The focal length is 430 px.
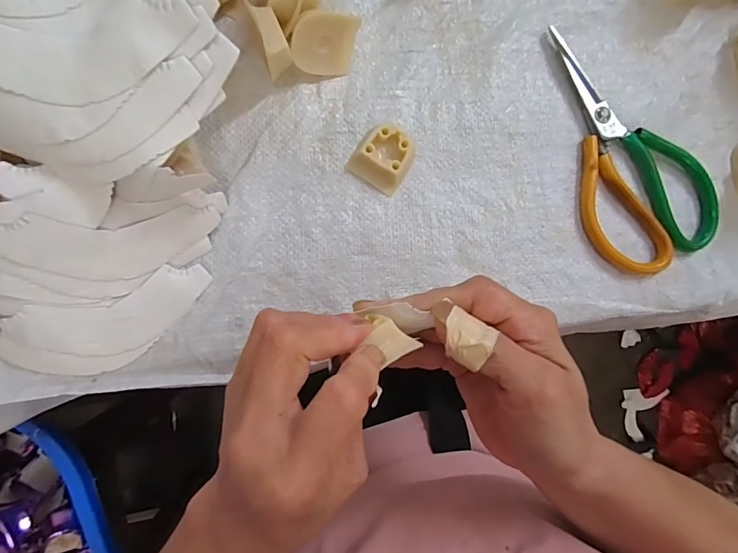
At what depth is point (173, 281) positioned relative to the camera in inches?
10.69

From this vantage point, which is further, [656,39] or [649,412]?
[649,412]

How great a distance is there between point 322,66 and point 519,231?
0.182 metres

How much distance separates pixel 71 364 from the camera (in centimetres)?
26.2

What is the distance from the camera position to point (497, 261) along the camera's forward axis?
0.308 metres

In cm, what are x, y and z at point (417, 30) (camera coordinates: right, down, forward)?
(3.6, -18.4, 31.4)

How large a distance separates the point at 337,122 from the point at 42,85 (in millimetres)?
167

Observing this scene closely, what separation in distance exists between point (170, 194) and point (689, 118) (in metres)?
0.387

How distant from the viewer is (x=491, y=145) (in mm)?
315

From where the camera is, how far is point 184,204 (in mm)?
258

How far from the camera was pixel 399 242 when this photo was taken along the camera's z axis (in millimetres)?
300

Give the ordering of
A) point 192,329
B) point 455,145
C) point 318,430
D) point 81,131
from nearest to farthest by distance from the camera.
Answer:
point 318,430
point 81,131
point 192,329
point 455,145

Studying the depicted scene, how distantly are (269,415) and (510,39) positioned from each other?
1.037 feet

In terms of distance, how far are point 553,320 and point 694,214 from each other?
217 millimetres

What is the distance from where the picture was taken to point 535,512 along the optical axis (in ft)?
0.880

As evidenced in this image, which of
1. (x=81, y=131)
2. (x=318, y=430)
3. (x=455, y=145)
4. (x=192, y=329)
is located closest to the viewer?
(x=318, y=430)

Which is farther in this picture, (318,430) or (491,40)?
(491,40)

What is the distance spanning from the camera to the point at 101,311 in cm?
25.8

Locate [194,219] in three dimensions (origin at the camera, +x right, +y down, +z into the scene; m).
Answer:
(-0.108, -0.036, 0.267)

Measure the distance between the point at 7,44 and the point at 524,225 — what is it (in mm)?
313

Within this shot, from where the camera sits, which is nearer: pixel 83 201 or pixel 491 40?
pixel 83 201

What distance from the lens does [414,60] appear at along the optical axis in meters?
0.311

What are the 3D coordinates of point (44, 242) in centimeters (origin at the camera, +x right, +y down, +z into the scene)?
(-17.6, -1.9, 23.3)
